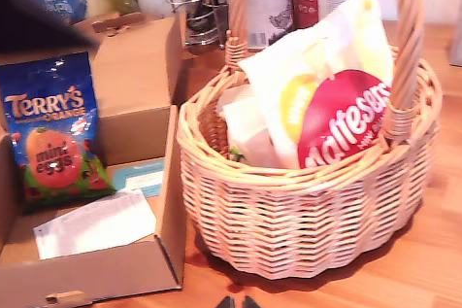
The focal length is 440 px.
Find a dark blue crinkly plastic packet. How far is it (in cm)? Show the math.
Position in the image: (46, 94)
Opposite edges: (11, 138), (96, 121)
Apparent size = sqrt((96 - 11)**2 + (138 - 121)**2) = 87 px
True size ~ 9.1 cm
Depth = focal length * true size / apparent size = 440 * 9.1 / 87 = 46.0 cm
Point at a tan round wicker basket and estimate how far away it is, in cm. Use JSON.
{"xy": [279, 222], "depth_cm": 30.4}
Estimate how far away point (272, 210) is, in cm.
29.8
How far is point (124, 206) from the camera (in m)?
0.469
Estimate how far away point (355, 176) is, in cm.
28.1
